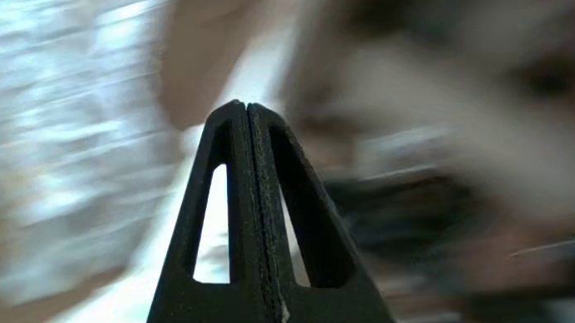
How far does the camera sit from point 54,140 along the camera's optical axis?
308 millimetres

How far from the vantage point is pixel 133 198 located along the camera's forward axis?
362 millimetres

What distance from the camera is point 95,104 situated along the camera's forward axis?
1.076 feet

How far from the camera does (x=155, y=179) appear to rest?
0.376 meters

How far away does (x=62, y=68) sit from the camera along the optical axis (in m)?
0.295

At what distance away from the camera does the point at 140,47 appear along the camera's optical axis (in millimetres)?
366

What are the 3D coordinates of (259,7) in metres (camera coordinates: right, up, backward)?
(-0.024, 0.127, -0.443)

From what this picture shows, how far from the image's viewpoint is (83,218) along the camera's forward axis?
0.334 metres

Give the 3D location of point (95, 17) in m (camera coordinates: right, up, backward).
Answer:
(-0.117, 0.088, -0.313)

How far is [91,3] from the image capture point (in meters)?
0.307

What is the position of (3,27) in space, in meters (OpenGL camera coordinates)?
(-0.150, 0.071, -0.264)

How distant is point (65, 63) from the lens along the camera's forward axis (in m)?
0.298

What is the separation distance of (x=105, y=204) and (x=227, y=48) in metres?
0.174
